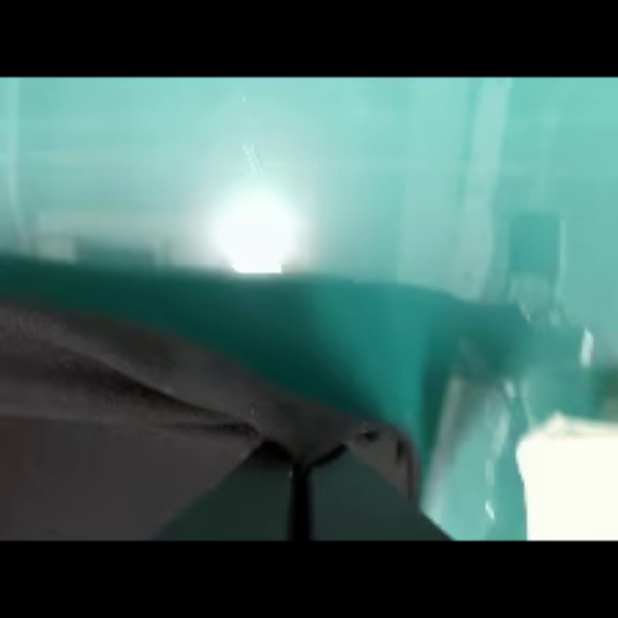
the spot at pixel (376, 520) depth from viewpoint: 11.1 cm
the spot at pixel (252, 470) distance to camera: 13.2 cm
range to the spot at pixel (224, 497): 11.9 cm
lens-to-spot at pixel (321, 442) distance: 15.1 cm
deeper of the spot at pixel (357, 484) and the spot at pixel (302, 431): The spot at pixel (302, 431)
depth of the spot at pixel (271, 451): 14.3 cm
